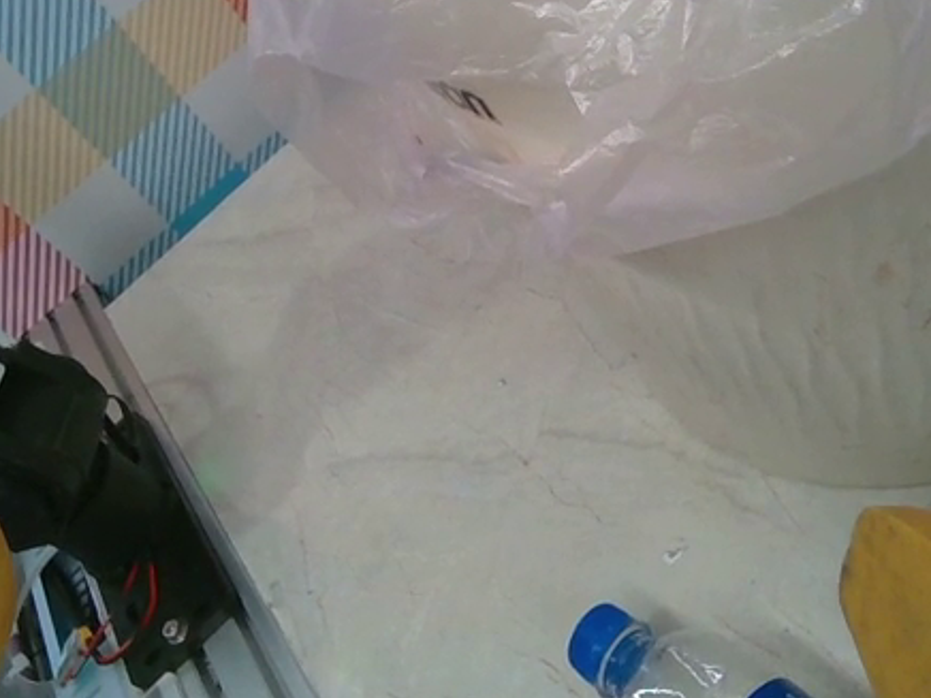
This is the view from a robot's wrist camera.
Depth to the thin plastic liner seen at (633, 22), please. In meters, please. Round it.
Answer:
Close to 0.16 meters.
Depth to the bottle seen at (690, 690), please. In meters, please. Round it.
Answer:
Close to 0.28 meters.
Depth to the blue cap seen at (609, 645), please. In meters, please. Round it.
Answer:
Close to 0.31 meters.
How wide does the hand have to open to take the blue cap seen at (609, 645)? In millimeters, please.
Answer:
About 27 millimeters.
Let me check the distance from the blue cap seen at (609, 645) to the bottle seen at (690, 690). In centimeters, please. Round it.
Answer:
They're about 4 centimeters apart.
